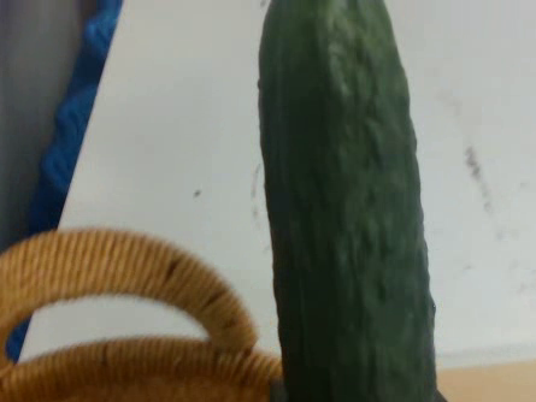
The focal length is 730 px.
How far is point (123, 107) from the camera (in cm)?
42.8
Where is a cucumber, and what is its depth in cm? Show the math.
Pixel: (351, 253)
Opposite edges: (273, 272), (427, 256)
Span in the image = sqrt((427 - 273)^2 + (272 - 256)^2) = 155 px
Physical span: about 2.9 cm
Distance = focal length * physical span / span in the image = 730 * 2.9 / 155 = 13.7 cm
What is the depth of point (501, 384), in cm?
32.7
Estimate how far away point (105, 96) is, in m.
0.432
